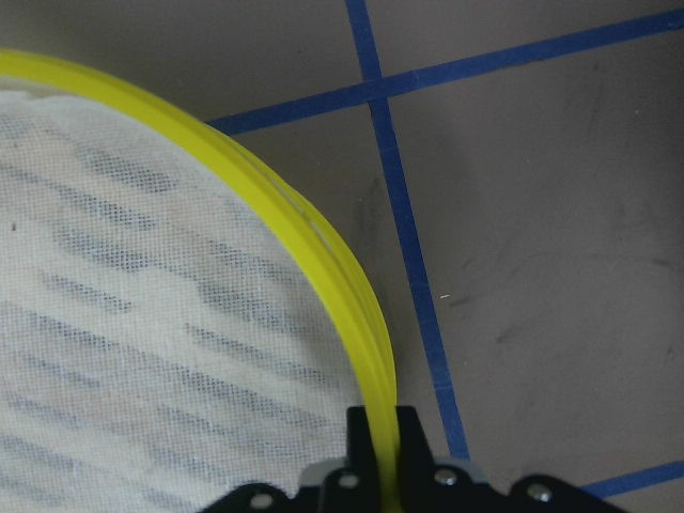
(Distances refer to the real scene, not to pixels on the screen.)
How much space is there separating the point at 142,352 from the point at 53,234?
5.1 cm

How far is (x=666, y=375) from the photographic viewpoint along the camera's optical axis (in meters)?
0.267

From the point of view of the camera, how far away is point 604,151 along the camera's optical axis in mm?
261

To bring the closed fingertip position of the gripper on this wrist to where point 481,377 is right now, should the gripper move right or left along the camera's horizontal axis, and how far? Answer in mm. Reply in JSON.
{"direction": "right", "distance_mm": 60}

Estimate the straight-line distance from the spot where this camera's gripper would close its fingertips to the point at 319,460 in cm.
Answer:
2.7

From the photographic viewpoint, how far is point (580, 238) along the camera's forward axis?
0.263 meters

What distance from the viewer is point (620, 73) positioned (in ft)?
0.848

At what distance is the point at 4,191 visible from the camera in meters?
0.167

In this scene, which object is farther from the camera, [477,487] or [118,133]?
[118,133]

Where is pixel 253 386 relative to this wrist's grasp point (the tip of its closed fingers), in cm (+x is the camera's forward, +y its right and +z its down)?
(1.6, -4.4, -1.3)

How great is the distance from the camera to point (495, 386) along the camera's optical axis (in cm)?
26.5

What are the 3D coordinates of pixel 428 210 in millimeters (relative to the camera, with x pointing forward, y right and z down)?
(260, 42, -23)

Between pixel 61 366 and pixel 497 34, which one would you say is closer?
pixel 61 366

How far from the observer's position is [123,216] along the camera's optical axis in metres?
0.168

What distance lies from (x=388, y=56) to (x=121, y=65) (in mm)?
137

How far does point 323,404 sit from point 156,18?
20.9cm

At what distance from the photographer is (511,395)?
265mm

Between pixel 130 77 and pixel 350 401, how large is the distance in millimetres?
198

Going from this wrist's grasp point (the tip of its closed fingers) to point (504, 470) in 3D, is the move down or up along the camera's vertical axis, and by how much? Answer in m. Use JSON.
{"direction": "down", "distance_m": 0.058}

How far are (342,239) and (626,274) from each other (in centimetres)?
15.3

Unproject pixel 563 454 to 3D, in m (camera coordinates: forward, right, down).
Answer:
(0.268, 0.117, 0.110)

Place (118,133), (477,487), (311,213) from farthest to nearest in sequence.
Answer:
(311,213) → (118,133) → (477,487)

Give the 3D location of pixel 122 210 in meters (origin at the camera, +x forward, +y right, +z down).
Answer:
(0.168, -0.077, -0.015)

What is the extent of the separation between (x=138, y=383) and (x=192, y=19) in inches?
7.13

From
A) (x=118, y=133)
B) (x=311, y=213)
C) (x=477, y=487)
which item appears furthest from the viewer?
(x=311, y=213)

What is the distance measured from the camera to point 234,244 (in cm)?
16.8

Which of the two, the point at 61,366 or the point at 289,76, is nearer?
the point at 61,366
